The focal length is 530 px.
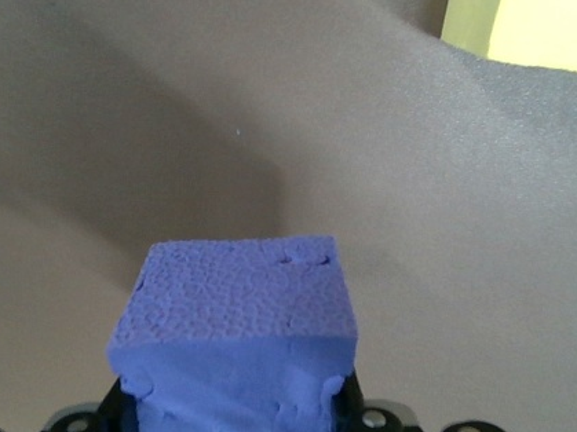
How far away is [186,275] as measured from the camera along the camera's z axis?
0.154 metres

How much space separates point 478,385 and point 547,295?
52 mm

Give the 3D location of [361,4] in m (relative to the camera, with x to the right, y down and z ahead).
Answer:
(0.026, -0.076, 0.187)

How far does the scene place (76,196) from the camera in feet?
0.725

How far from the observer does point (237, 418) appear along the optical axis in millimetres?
134

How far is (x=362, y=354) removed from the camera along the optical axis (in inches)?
9.52

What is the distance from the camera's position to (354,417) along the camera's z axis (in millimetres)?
120

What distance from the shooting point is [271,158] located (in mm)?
211

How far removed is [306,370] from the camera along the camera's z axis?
0.130 meters

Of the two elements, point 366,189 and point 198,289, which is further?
point 366,189

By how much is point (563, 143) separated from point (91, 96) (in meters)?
0.183

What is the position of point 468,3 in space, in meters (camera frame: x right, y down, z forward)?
(0.056, -0.066, 0.160)

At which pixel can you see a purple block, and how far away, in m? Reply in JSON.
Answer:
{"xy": [238, 380], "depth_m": 0.131}

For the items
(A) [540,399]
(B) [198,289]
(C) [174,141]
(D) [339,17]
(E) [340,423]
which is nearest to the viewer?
(E) [340,423]

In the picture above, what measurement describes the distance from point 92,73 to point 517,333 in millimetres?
206

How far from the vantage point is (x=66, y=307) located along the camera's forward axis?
242 millimetres

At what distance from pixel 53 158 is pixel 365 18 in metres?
0.136
